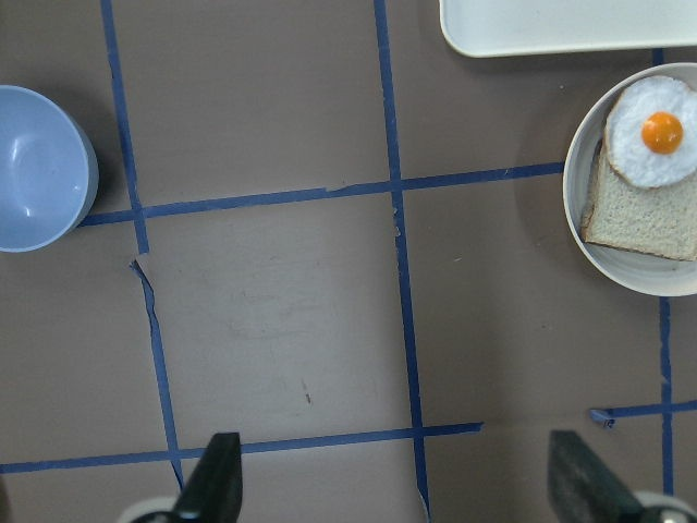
(1) Tell me how far into the scene point 676,436 sits, measured from the camera. Tell me briefly.
Solution: 48.7 centimetres or so.
(2) Give me the depth of point 110,363. Tell me briefly.
Solution: Around 48.6 centimetres.
(3) Compute the depth of the plate located at 643,278 in camera coordinates. Answer in a sentence.
Solution: That's 45.5 centimetres.
(4) Depth to point 17,238, please. Tell me briefly.
Solution: 44.0 centimetres or so.
(5) Camera-to-point 22,154 range? Tell me briefly.
Solution: Estimated at 45.3 centimetres.
